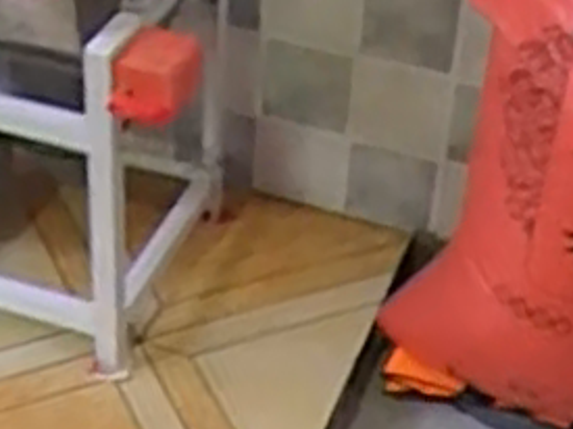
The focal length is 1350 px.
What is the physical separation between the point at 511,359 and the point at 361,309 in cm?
27.5

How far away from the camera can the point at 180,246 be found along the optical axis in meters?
1.943

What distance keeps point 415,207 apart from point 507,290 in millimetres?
382

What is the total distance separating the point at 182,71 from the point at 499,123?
1.283 ft

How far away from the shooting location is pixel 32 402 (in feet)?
5.546

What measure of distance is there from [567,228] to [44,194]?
70.7 centimetres

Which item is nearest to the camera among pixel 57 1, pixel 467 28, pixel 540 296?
pixel 57 1

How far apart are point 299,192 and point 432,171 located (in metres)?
0.207

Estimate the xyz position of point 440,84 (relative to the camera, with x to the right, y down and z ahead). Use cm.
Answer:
(22.3, -18.9, 195.0)

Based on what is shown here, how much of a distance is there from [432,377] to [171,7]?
24.01 inches

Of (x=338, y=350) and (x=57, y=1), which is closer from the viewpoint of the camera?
(x=57, y=1)

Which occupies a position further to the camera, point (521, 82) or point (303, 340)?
point (303, 340)

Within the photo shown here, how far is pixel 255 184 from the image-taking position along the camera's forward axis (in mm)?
2102

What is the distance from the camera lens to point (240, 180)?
214.3cm

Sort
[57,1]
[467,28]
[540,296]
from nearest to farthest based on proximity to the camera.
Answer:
1. [57,1]
2. [540,296]
3. [467,28]

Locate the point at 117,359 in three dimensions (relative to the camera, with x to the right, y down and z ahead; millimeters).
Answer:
(-230, 197, 1857)

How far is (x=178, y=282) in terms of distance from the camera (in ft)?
6.312

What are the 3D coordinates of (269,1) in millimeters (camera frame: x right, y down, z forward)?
(-26, -330, 2080)

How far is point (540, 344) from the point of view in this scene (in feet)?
5.521

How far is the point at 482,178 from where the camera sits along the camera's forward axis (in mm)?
1715

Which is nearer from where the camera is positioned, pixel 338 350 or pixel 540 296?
pixel 540 296

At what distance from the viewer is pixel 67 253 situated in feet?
6.307

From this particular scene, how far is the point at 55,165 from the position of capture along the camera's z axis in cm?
178.2
